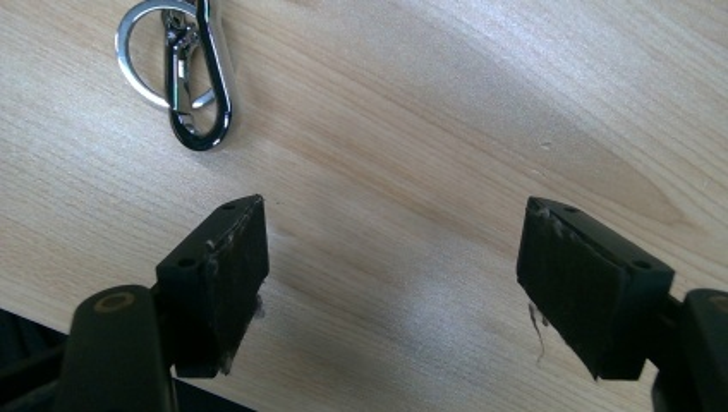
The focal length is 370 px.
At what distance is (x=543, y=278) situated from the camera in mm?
86

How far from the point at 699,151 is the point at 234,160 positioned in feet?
0.499

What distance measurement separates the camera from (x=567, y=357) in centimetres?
13.6

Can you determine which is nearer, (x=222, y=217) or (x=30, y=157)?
(x=222, y=217)

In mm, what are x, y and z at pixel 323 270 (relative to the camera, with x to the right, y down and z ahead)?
(-13, 22, 126)

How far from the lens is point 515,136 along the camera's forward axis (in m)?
0.120

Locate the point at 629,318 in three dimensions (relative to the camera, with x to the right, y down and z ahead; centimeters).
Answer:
(4.7, 2.0, 6.6)

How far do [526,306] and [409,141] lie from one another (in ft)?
0.235

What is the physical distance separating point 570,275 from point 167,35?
12.0 centimetres

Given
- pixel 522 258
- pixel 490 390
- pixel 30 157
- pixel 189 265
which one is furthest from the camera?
pixel 490 390

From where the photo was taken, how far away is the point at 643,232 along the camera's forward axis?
128mm

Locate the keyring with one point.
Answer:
(184, 72)

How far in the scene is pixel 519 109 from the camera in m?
0.118

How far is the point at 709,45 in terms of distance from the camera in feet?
0.382

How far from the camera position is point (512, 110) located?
0.118 meters

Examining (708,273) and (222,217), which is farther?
(708,273)

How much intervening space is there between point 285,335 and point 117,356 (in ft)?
0.268

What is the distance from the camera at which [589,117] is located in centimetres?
11.9
